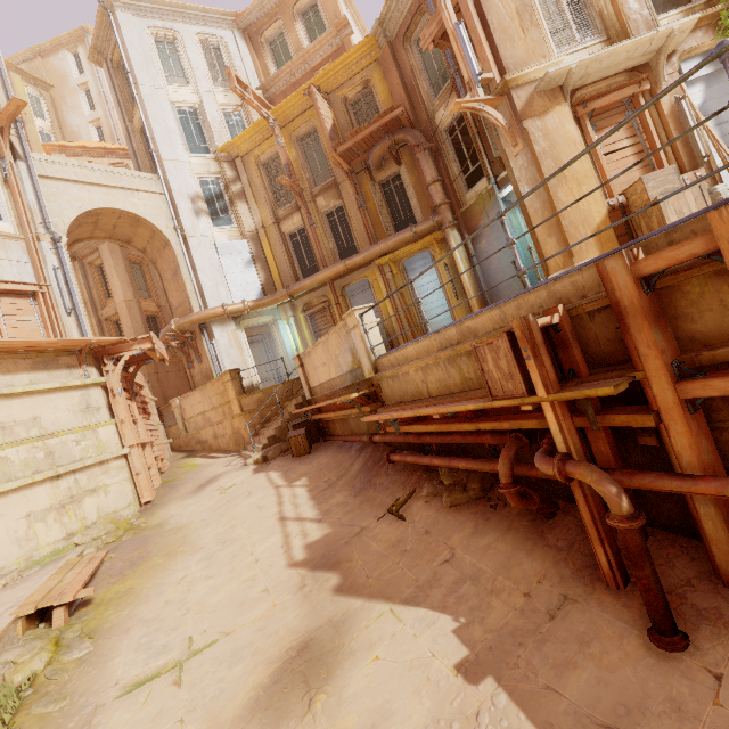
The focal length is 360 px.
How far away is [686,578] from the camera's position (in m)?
3.05

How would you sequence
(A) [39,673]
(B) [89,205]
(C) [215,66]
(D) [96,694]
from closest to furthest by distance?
(D) [96,694] < (A) [39,673] < (B) [89,205] < (C) [215,66]

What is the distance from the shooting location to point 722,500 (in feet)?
9.19

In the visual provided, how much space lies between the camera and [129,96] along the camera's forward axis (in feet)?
62.5

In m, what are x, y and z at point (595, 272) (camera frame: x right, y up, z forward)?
(2.19, 0.87, 3.46)

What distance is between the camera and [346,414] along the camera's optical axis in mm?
8633

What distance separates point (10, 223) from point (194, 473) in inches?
405

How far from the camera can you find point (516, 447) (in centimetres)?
420

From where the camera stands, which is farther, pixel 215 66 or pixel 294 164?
pixel 215 66

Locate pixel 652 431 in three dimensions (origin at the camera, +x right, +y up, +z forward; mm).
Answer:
(2552, -591, 3234)

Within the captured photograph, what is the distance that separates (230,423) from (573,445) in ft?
47.7

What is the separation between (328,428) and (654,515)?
28.0ft

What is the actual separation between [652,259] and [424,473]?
4564 millimetres

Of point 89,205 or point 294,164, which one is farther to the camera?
point 294,164

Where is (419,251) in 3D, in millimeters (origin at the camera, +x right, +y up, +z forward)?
(2354, 4829, 15531)

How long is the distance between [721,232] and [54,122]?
167 feet

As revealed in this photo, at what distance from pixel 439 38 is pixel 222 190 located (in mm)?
12437

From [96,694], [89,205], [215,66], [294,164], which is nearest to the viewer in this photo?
[96,694]

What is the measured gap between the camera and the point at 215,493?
32.5ft

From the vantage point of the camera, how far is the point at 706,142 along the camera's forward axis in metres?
7.80

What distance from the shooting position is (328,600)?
4676 millimetres

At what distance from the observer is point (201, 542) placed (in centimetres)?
734

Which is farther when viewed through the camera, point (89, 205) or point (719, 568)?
point (89, 205)
